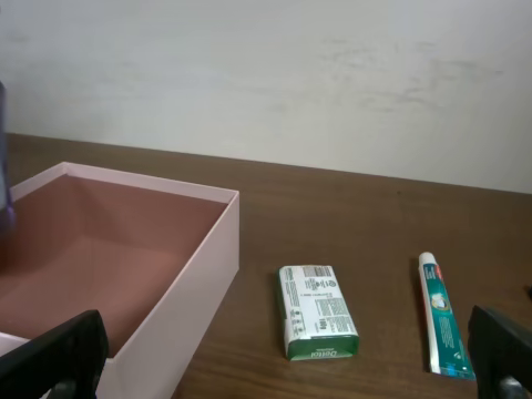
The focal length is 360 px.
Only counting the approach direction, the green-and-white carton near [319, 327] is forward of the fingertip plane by 14.3 cm.
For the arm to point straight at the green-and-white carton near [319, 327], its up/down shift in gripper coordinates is 13.8 cm down.
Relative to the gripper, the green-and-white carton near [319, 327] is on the right.
